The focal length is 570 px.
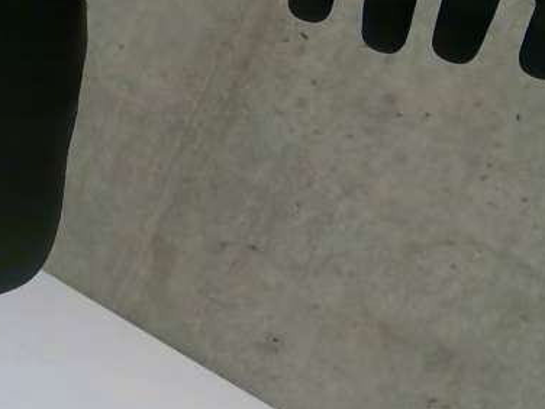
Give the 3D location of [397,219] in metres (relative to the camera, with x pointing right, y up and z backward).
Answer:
(0.148, -0.018, -0.668)

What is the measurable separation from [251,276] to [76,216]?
25.4 cm

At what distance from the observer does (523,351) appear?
0.64 m

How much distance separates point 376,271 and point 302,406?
19.5 cm

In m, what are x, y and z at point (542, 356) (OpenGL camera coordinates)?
(0.308, -0.173, -0.632)

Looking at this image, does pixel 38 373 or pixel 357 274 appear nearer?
pixel 38 373

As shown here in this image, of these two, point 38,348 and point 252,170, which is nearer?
point 38,348

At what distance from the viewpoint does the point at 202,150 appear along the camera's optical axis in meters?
0.73

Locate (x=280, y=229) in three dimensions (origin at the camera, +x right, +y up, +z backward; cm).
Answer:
(1.0, -3.1, -70.4)

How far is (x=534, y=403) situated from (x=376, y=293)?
0.22 meters

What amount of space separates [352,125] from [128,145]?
29.2 cm

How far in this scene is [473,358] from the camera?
65.1cm

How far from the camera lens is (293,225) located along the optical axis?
700mm

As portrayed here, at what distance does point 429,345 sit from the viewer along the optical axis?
66.4cm

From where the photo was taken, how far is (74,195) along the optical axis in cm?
77.4

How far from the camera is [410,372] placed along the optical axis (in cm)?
67.0

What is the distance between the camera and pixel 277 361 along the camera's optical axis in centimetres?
71.1

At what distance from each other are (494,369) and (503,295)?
0.287 feet

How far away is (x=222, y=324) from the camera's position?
0.73m

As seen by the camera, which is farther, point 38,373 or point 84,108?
point 84,108

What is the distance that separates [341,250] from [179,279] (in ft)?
0.70
